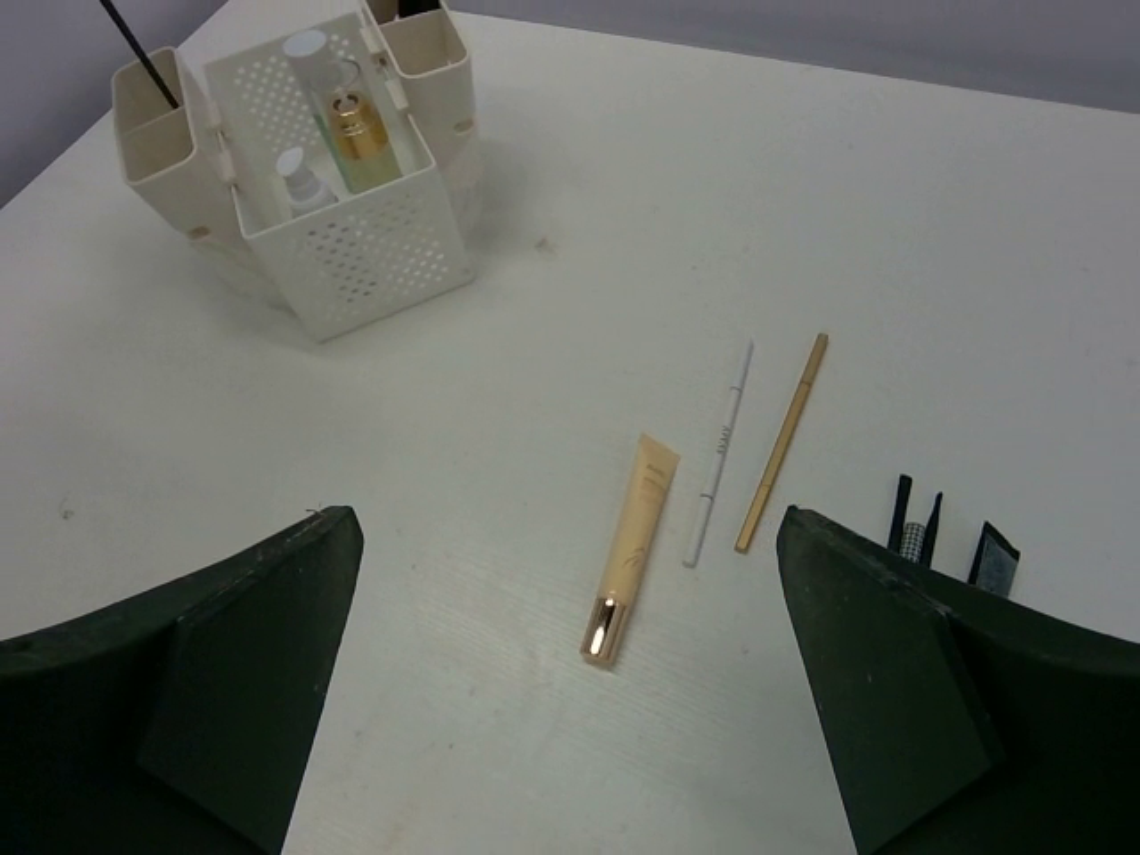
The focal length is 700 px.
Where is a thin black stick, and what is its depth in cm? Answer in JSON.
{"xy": [148, 57], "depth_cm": 43.9}
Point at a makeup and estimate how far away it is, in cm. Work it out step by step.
Pixel: (654, 464)
Endpoints: (598, 665), (660, 444)
Size in the image = sqrt((660 - 598)^2 + (665 - 444)^2) = 230 px
Actual size ≈ 12.4 cm
Distance from the camera = focal length * actual size / size in the image = 700 * 12.4 / 230 = 37.7 cm
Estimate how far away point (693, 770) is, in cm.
32.1
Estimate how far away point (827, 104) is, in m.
0.545
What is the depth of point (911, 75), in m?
0.580
